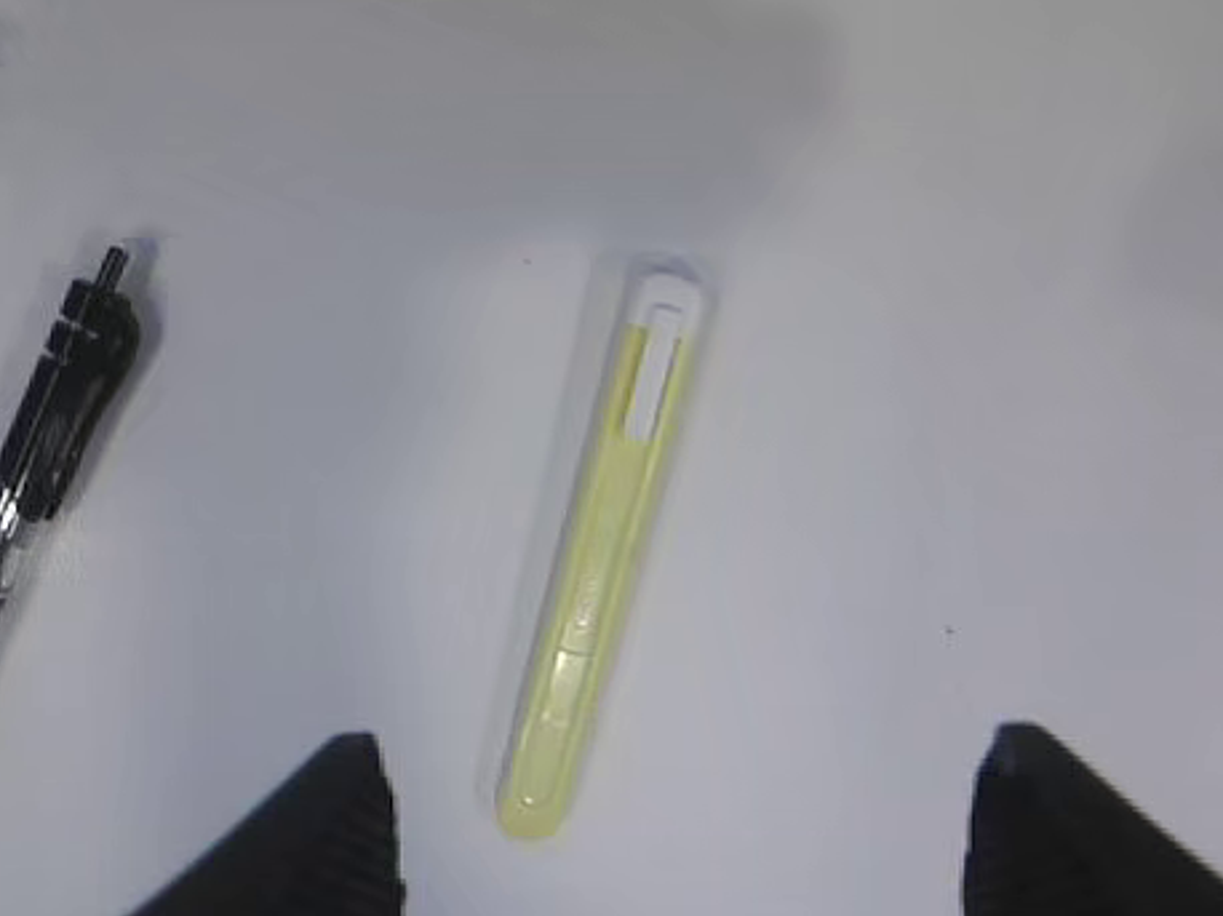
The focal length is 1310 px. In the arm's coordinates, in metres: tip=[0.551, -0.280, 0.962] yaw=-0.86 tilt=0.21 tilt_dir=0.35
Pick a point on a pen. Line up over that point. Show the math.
Pen: at (4, 556)
Going straight down, the gripper lands at: (605, 437)
Gap right in the picture ≈ -0.122 m
Gap up in the picture ≈ -0.023 m
Picture right, in the arm's axes = (cos(yaw), sin(yaw)) = (cos(-0.86), sin(-0.86)) = (0.652, -0.758)
Picture up, in the arm's axes = (-sin(yaw), cos(yaw)) = (0.758, 0.652)
Move = gap right × picture right + gap up × picture up = -0.122 × (0.652, -0.758) + (-0.023) × (0.758, 0.652) = (-0.097, 0.077) m
Goal = tip + move = (0.551, -0.280) + (-0.097, 0.077) = (0.454, -0.203) m
Length of the move = √((-0.097)² + 0.077²) = 0.124 m
Lined up before moving (within 0.02 m)? 0.124 ≥ 0.02, so no
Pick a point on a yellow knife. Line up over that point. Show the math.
Yellow knife: at (599, 583)
Going straight down, the gripper lands at: (605, 437)
Gap right in the picture ≈ -0.001 m
Gap up in the picture ≈ -0.032 m
Picture right, in the arm's axes = (cos(yaw), sin(yaw)) = (cos(-0.86), sin(-0.86)) = (0.652, -0.758)
Picture up, in the arm's axes = (-sin(yaw), cos(yaw)) = (0.758, 0.652)
Move = gap right × picture right + gap up × picture up = -0.001 × (0.652, -0.758) + (-0.032) × (0.758, 0.652) = (-0.025, -0.020) m
Goal = tip + move = (0.551, -0.280) + (-0.025, -0.020) = (0.526, -0.300) m
Length of the move = √((-0.025)² + (-0.020)²) = 0.032 m
Lined up before moving (within 0.02 m)? 0.032 ≥ 0.02, so no
